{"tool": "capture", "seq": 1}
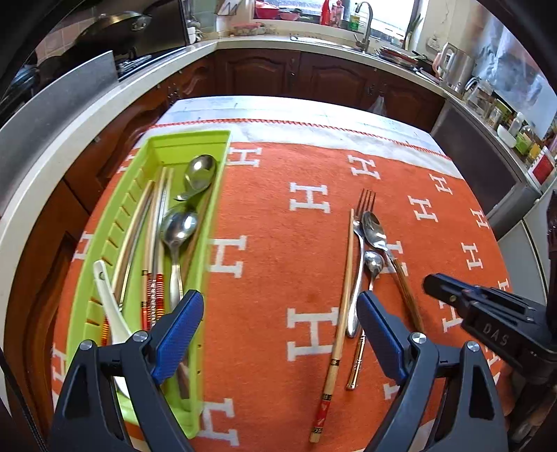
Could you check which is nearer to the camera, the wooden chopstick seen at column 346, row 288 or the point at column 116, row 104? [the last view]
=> the wooden chopstick seen at column 346, row 288
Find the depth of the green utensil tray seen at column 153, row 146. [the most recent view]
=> about 23.4 cm
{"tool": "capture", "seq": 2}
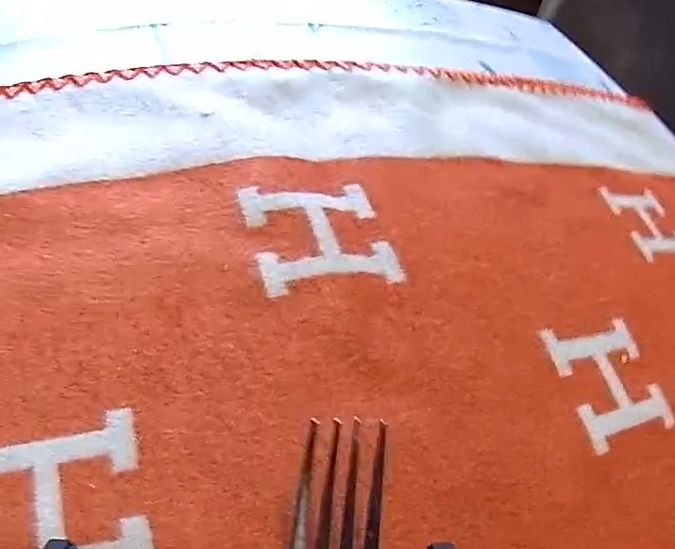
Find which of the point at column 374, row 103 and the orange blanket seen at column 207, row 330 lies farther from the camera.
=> the point at column 374, row 103
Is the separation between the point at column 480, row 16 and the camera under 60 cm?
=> yep
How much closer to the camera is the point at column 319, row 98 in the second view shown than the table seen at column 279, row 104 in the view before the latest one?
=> 14.7 cm
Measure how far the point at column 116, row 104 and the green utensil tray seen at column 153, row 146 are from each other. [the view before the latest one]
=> about 15.4 cm
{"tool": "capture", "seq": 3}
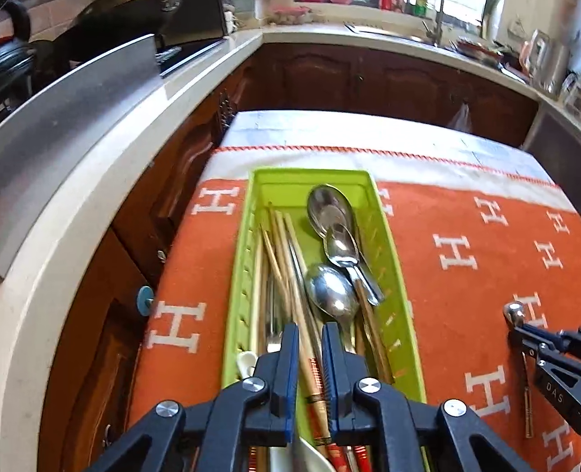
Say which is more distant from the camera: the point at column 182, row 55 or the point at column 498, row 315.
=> the point at column 182, row 55
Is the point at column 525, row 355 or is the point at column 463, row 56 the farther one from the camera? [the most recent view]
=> the point at column 463, row 56
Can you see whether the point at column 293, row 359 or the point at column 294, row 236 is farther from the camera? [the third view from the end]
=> the point at column 294, row 236
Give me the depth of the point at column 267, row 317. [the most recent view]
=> about 20.7 cm
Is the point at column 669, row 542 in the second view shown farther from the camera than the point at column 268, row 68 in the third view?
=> nope
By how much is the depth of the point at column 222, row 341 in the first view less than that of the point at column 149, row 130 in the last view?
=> 9.8 cm
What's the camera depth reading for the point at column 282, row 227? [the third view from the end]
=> about 21.9 cm
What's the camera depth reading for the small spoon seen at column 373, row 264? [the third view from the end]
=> about 20.0 cm
